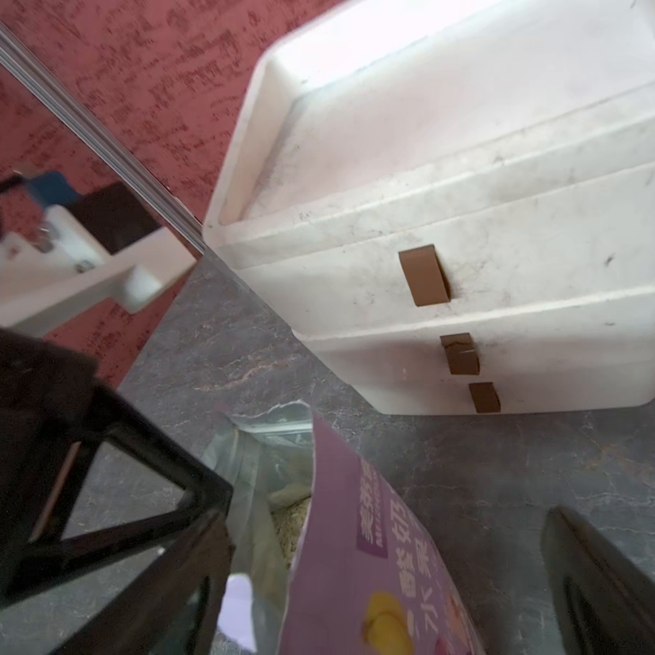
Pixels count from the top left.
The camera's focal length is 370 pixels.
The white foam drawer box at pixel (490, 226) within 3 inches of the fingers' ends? no
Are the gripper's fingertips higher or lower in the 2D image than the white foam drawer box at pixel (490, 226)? lower
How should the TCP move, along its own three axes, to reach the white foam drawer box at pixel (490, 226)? right: 2.0 inches, up: 1.8 inches, forward: 4.5 inches
